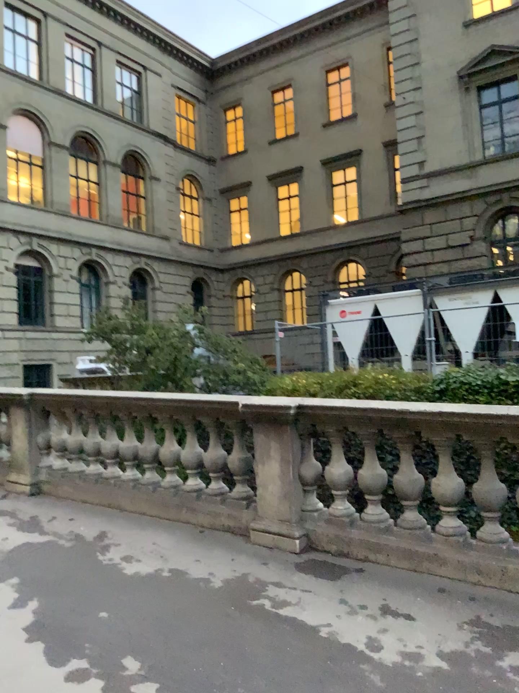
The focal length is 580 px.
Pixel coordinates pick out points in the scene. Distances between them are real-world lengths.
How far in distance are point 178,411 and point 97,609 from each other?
1.84 m

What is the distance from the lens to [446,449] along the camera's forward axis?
11.8 ft

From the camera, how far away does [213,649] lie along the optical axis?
284cm

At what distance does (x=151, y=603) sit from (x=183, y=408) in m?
1.76

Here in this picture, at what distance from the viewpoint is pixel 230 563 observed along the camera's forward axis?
12.8ft

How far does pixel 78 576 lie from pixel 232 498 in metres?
1.39

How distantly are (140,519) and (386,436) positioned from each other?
92.0 inches

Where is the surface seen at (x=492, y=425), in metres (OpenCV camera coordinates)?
(1.39, 0.51, 3.44)

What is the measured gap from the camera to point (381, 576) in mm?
3609

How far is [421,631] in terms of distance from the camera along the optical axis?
2.94 m

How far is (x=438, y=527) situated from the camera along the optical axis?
3.64 metres

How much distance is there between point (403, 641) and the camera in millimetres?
2848

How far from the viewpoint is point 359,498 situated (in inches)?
158

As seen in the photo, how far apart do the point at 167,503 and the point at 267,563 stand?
1369 millimetres

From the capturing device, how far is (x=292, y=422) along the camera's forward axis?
4.21m

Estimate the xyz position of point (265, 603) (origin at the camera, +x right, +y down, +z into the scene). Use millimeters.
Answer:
(37, 1510, 3291)

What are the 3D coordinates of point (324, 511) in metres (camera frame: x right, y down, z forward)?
(0.47, 1.22, 4.09)
